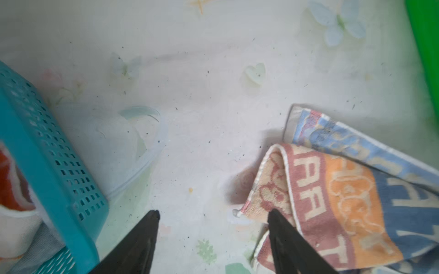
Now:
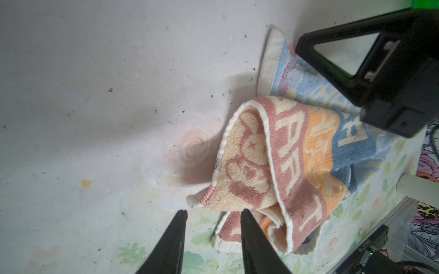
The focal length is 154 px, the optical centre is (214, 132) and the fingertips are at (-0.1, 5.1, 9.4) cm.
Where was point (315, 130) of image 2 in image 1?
[337, 174]
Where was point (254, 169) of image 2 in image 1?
[282, 194]
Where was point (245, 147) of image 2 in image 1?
[275, 178]
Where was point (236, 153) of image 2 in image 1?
[268, 181]
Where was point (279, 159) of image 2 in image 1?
[298, 187]
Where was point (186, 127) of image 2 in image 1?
[244, 164]
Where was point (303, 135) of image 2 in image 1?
[324, 177]
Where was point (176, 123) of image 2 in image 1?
[239, 161]
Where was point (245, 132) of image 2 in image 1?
[274, 167]
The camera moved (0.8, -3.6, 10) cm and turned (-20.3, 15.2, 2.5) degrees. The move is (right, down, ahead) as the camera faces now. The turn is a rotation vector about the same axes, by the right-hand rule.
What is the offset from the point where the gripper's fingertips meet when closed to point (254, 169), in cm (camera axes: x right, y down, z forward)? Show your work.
Same point in image 1: (282, 194)
Lens distortion: small
Corrected for the turn = (282, 194) rotated by (20.3, -15.2, -2.5) degrees = (235, 132)
Shift in y = 132 − 169 = -37 px
Pixels from centre = 132 − 132 = 0 px
Depth = (focal length × move down − pixels from centre × move ahead) ÷ shift = (154 × (-3.6) − 0 × 10) ÷ (-37) = (-554.4 − 0) ÷ (-37) = -554.4 ÷ (-37) = 15.0 cm
Right of the camera ≈ 3.9 cm
Down from the camera ≈ 3.4 cm
Offset = (right, down, depth) − fingertips = (3.9, 3.4, 15.0) − (-0.1, 5.1, 9.4) = (4.0, -1.7, 5.6) cm
If I closed now, would that point be between the fingertips? no
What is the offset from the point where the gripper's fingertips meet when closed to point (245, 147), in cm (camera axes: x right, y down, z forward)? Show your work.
Same point in image 1: (275, 178)
Lens distortion: small, but non-square pixels can throw off triangulation
Depth by eye ≈ 14.7 cm
Right of the camera = (x − centre x) × depth ÷ focal length = (245 − 214) × 14.7 ÷ 154 = 3.0 cm
Down from the camera = (y − centre y) × depth ÷ focal length = (147 − 132) × 14.7 ÷ 154 = 1.4 cm
Offset = (right, down, depth) − fingertips = (3.0, 1.4, 14.7) − (-0.1, 5.1, 9.4) = (3.1, -3.7, 5.3) cm
If I closed now, would that point be between the fingertips? no
